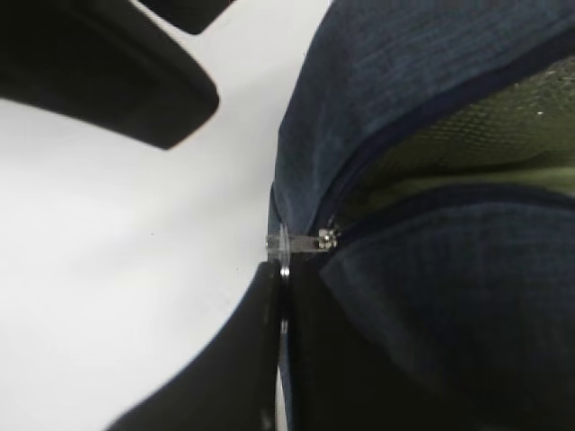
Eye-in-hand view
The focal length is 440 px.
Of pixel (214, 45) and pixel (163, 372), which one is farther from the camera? pixel (214, 45)
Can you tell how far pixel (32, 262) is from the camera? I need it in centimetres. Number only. 27.4
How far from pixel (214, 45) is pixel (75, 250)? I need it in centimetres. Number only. 20.1
